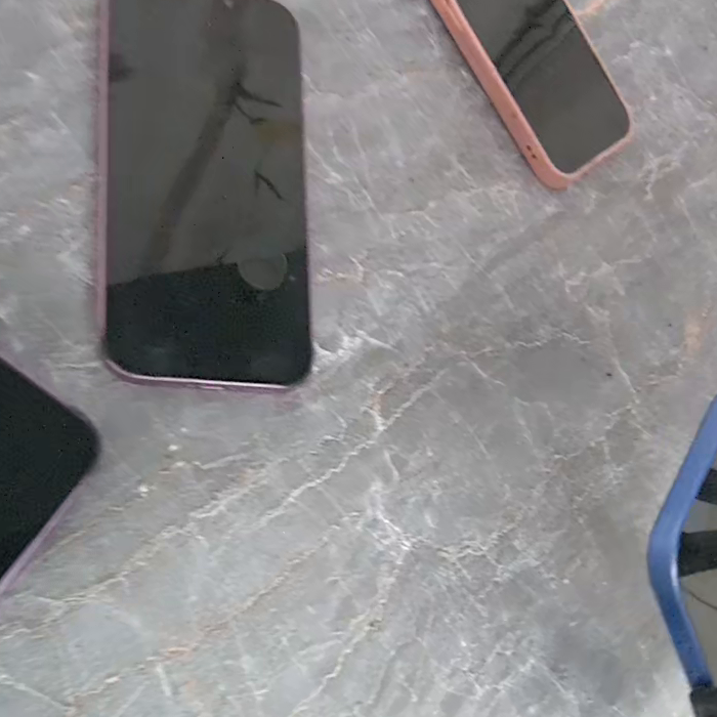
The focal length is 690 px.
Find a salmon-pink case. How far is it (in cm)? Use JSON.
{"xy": [548, 173], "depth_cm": 32.7}
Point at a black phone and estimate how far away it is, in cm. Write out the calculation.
Location: (206, 280)
Edge pixels: (103, 170), (303, 174)
Apparent size = sqrt((303 - 103)^2 + (174 - 170)^2) = 200 px
Physical size: about 6.9 cm
Depth = focal length * physical size / apparent size = 690 * 6.9 / 200 = 23.8 cm
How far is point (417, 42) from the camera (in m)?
0.312
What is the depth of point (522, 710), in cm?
26.9
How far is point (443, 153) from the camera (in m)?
0.306
